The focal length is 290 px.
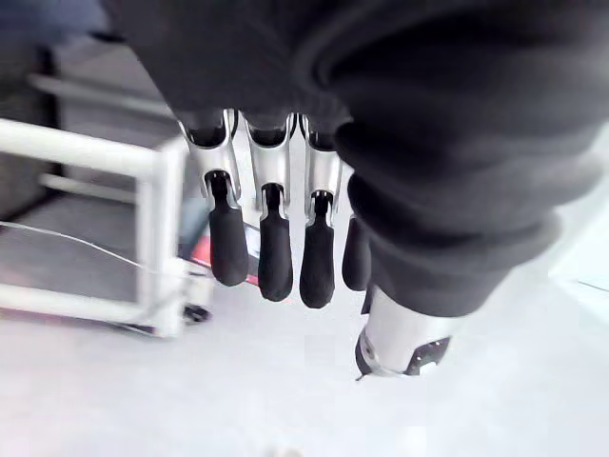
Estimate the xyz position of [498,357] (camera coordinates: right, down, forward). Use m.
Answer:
(0.581, 0.365, 0.908)

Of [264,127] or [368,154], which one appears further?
[264,127]

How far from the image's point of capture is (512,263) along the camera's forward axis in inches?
3.00

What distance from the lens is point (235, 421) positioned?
1.921 ft

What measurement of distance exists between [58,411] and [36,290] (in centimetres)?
27.4

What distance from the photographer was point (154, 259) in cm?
64.9

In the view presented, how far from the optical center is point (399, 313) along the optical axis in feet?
0.44

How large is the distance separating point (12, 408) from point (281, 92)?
754mm

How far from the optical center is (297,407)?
635mm

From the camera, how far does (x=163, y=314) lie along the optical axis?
0.70 meters

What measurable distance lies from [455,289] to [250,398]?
0.65 metres

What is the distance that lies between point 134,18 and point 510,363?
1.14m

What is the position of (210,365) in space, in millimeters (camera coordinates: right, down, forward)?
(-234, 286, 668)

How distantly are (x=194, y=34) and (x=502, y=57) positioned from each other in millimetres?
65

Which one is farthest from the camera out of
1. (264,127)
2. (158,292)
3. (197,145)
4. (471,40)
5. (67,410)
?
(158,292)

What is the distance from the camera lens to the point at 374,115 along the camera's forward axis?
0.206ft

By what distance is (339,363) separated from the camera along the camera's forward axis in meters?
0.75

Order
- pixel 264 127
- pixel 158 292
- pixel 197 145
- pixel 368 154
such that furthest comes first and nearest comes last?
pixel 158 292, pixel 197 145, pixel 264 127, pixel 368 154

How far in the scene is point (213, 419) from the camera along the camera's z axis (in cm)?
57.9

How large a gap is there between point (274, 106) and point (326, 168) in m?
0.06

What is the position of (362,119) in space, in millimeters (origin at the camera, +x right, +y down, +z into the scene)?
(11, -28, 66)

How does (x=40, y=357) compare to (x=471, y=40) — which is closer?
(x=471, y=40)
